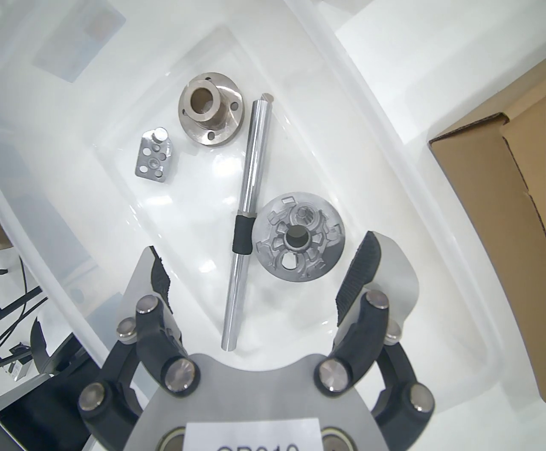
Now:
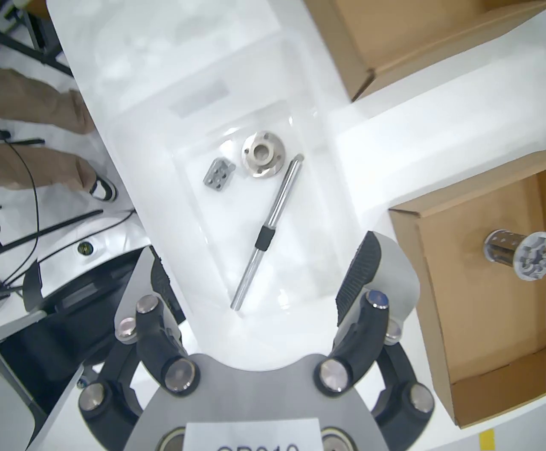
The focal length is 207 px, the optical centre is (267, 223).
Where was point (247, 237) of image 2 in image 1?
[220, 239]
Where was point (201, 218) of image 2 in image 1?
[152, 228]
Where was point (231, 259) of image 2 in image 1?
[206, 276]
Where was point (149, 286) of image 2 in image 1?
on the gripper
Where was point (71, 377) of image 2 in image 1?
[88, 442]
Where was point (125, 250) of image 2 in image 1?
[120, 289]
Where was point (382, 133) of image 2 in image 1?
[382, 28]
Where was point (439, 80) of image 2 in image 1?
out of view
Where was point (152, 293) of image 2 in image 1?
on the gripper
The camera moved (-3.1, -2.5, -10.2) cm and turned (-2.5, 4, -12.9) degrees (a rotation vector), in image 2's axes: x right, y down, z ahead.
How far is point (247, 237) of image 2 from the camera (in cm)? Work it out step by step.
In image 1: (220, 239)
Lens distortion: small
With the camera's turn undone = (220, 239) rotated by (2.5, -4, 12.9) degrees = (203, 218)
Disparity in x = 203 - 247 = -44 px
Pixels from centre = 203 - 267 = -64 px
Depth = (focal length * move right - pixels from centre * move ahead) / disparity = (207 * (-3.1) - (-64) * (-10.2)) / (-44) = (-641.7 - 652.8) / (-44) = -1294.5 / (-44) = 29.4 cm
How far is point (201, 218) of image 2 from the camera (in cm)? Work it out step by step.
In image 1: (152, 228)
Lens distortion: small
With the camera's turn undone = (152, 228) rotated by (2.5, -4, 12.9) degrees = (135, 190)
Disparity in x = 135 - 201 = -66 px
Pixels from centre = 135 - 267 = -132 px
Depth = (focal length * move right - pixels from centre * move ahead) / disparity = (207 * (-3.1) - (-132) * (-10.2)) / (-66) = (-641.7 - 1346.4) / (-66) = -1988.1 / (-66) = 30.1 cm
